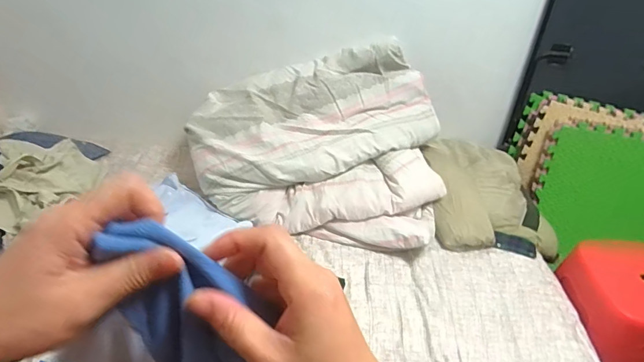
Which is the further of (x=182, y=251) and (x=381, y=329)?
(x=381, y=329)

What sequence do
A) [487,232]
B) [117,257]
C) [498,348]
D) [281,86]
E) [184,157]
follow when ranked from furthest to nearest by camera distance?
[184,157] → [281,86] → [487,232] → [498,348] → [117,257]

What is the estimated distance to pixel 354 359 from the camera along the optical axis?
0.221 meters

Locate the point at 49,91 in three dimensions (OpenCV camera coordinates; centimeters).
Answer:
(-105.2, -34.7, 160.6)

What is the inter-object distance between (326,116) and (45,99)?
1114mm

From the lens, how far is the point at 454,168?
142.5 centimetres

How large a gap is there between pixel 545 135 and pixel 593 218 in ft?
1.077

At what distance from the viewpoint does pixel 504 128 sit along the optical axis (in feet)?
5.175

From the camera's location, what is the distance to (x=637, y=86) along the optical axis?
142.3 centimetres

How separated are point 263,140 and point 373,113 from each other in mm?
366

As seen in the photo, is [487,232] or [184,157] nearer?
[487,232]

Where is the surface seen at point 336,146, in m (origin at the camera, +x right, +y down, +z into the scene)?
(0.043, -0.105, 1.272)

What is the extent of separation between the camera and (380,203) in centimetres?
125.4

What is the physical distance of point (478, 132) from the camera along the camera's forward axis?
5.267 ft

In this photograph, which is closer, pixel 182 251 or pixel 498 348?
pixel 182 251

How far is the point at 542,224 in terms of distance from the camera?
1.346 metres

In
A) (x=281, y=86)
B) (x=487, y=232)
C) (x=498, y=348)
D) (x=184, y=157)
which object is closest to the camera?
(x=498, y=348)

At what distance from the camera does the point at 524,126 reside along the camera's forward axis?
1535 mm

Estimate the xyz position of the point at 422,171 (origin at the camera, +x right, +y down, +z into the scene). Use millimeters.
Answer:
(310, -29, 1279)

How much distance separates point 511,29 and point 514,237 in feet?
2.330

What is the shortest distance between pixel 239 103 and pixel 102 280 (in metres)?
1.223

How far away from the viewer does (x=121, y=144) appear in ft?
5.401

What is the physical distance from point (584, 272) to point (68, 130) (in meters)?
1.892
